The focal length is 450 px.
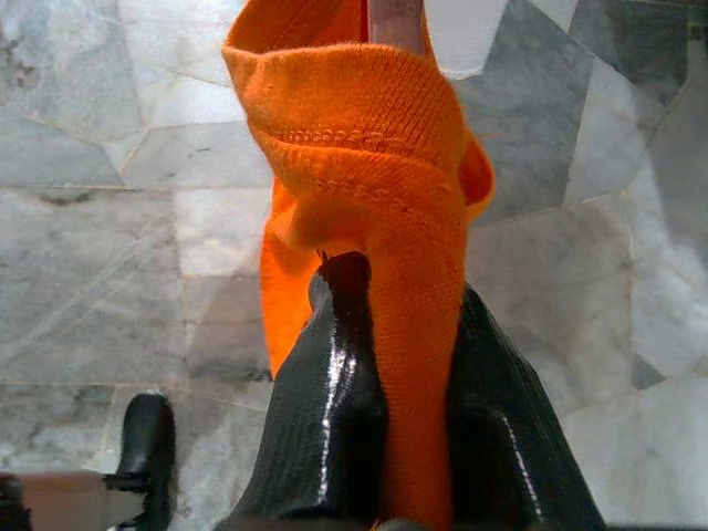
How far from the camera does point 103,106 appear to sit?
0.778 m

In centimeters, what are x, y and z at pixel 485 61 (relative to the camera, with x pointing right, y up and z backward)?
(24.6, 37.9, -84.4)

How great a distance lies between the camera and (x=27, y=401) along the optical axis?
0.645 meters

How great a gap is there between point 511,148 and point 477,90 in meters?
0.129

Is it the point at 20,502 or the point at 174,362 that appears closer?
the point at 20,502

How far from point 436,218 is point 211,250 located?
27.44 inches

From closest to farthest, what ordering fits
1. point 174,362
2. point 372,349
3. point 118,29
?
point 372,349 < point 174,362 < point 118,29

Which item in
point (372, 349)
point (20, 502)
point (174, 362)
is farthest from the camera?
point (174, 362)

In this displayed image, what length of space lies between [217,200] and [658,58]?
89.4cm

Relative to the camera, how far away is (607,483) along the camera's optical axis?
2.221 ft

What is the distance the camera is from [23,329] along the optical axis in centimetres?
67.1

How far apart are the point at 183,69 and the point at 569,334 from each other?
81.4cm

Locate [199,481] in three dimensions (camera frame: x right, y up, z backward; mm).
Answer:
(-220, -311, -630)

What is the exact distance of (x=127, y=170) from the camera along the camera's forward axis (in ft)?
2.449

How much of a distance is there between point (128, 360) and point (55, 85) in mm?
511

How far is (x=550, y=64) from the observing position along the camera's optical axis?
33.58 inches

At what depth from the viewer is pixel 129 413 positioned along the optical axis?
0.628 metres

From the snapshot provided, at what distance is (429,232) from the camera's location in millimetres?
60

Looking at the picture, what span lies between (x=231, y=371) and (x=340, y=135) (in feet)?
2.156

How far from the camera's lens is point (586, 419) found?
2.294ft

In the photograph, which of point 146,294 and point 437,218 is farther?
point 146,294

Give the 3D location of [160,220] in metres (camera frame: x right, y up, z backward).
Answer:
(-0.315, 0.066, -0.725)
